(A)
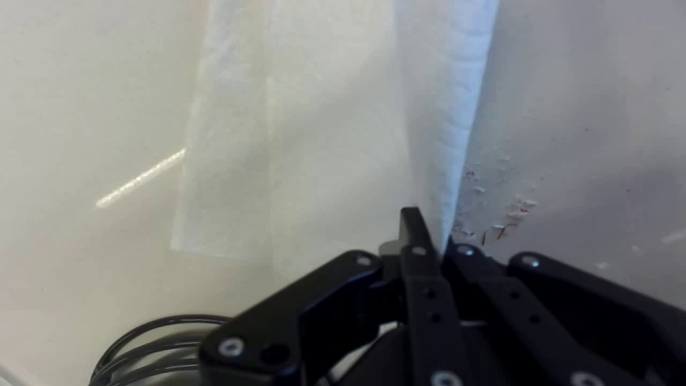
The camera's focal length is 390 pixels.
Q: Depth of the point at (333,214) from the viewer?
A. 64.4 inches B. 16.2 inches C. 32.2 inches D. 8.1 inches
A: D. 8.1 inches
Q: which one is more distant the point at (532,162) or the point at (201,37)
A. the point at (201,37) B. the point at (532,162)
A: B. the point at (532,162)
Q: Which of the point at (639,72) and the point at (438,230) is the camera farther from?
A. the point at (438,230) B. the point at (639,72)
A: B. the point at (639,72)
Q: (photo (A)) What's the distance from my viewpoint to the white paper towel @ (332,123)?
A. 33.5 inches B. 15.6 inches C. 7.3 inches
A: C. 7.3 inches
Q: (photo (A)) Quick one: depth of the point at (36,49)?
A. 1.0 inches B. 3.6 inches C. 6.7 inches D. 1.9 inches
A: C. 6.7 inches
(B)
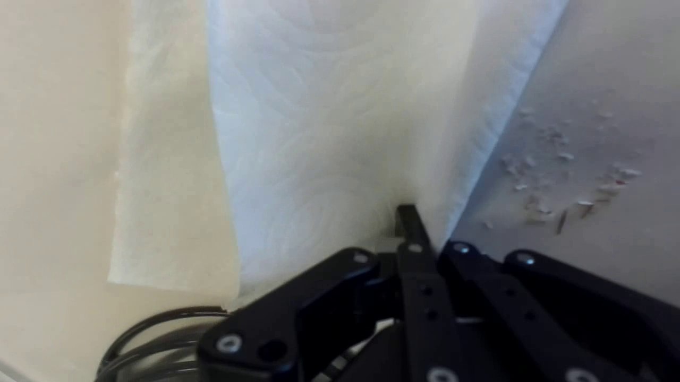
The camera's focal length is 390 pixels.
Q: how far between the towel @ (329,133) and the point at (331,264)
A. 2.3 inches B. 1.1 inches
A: A. 2.3 inches
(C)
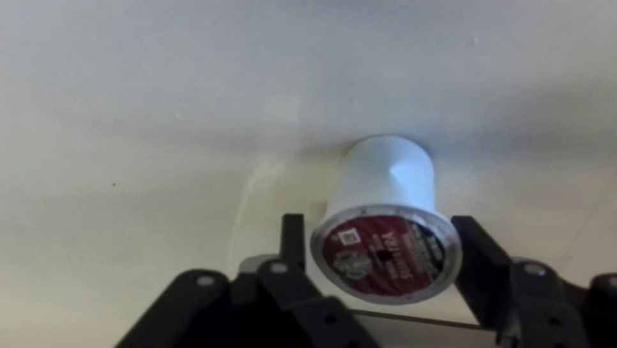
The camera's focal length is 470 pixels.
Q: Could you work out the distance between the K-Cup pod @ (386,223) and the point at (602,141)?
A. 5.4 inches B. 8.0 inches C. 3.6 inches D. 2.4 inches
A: C. 3.6 inches
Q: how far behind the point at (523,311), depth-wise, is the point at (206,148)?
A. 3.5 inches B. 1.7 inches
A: A. 3.5 inches
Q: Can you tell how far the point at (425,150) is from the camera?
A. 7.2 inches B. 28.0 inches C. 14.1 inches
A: A. 7.2 inches
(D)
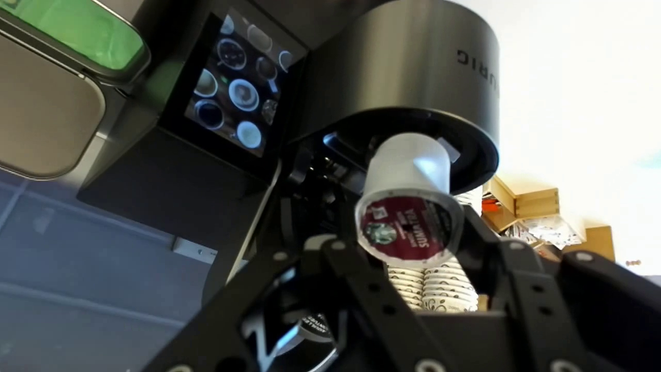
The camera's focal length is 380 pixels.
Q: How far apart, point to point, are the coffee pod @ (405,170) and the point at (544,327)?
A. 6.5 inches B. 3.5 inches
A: B. 3.5 inches
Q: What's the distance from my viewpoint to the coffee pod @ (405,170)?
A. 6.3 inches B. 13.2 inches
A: A. 6.3 inches
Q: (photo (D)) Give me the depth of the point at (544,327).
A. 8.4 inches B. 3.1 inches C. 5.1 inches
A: B. 3.1 inches
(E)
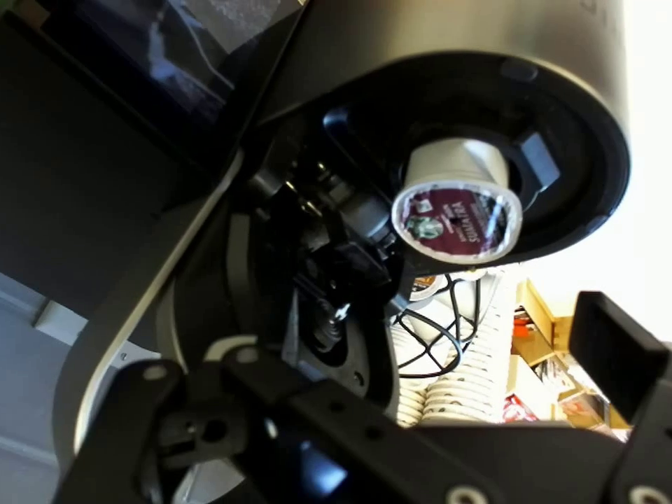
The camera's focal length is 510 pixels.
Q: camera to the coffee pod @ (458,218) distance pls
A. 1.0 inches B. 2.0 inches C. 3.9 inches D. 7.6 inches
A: D. 7.6 inches
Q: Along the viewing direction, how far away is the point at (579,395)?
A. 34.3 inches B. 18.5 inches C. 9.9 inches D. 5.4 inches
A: A. 34.3 inches
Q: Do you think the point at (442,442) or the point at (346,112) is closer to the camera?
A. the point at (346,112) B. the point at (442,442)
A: B. the point at (442,442)
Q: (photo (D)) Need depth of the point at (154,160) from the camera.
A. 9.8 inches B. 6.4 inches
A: A. 9.8 inches
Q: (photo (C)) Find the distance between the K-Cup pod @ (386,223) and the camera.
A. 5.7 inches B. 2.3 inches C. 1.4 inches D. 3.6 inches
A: A. 5.7 inches
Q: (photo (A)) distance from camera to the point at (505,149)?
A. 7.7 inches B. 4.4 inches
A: A. 7.7 inches
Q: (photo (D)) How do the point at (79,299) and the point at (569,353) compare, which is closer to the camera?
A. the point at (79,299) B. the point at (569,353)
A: B. the point at (569,353)
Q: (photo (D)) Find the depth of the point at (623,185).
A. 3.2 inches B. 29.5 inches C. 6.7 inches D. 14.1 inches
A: B. 29.5 inches
